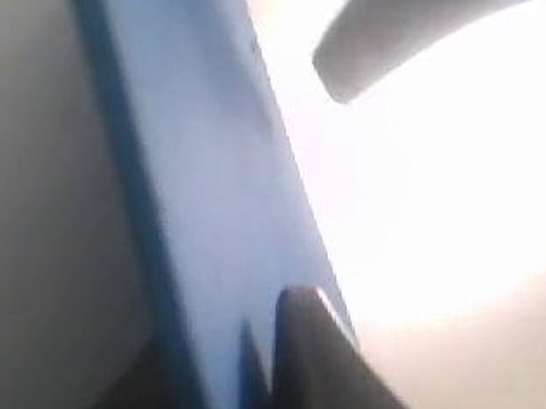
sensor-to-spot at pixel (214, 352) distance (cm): 9.3
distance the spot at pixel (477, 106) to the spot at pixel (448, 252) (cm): 18.1
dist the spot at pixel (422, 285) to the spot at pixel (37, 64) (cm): 18.3
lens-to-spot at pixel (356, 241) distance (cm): 33.2
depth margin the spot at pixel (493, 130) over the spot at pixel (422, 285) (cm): 18.7
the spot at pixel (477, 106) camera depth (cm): 54.3
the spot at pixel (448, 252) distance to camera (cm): 39.2
